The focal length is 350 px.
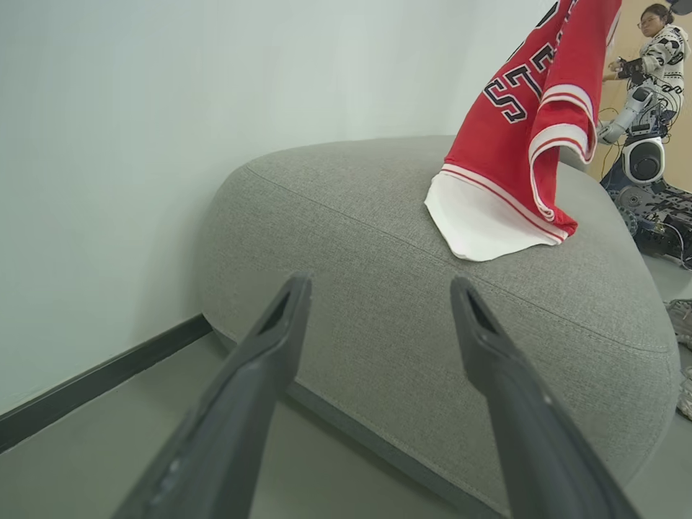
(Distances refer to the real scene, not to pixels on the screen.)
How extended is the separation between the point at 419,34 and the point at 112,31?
0.605 metres

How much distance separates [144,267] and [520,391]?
48.8cm

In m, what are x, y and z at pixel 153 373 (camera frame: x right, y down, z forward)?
(-0.281, 0.167, 0.520)

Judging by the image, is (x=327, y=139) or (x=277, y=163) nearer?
(x=277, y=163)

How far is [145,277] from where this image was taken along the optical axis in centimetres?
47.1

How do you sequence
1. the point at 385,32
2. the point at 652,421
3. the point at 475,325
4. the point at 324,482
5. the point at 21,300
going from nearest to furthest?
the point at 475,325 → the point at 652,421 → the point at 21,300 → the point at 324,482 → the point at 385,32

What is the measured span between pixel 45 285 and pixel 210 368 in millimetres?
249

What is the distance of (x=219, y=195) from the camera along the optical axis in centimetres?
44.6

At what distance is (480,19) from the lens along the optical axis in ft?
3.018

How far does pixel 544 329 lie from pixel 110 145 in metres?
0.455

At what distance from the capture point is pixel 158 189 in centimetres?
43.4

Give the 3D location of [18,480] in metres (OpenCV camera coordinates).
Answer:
(-0.352, 0.237, 0.367)

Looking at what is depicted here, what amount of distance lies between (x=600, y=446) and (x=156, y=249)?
53.6 centimetres

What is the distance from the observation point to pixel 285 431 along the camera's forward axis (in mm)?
486

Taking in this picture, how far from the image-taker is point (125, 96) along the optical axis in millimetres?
361

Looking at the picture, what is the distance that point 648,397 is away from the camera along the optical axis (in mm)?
261

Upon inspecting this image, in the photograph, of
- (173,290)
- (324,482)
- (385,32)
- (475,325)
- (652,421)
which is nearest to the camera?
(475,325)

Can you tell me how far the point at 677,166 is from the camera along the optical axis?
2.285 meters

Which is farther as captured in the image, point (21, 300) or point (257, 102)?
point (257, 102)

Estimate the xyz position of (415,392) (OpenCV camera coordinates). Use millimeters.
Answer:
(72, 137, 346)

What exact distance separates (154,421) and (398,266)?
38.4 centimetres

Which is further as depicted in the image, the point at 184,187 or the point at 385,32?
the point at 385,32

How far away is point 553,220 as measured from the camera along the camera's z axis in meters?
0.343
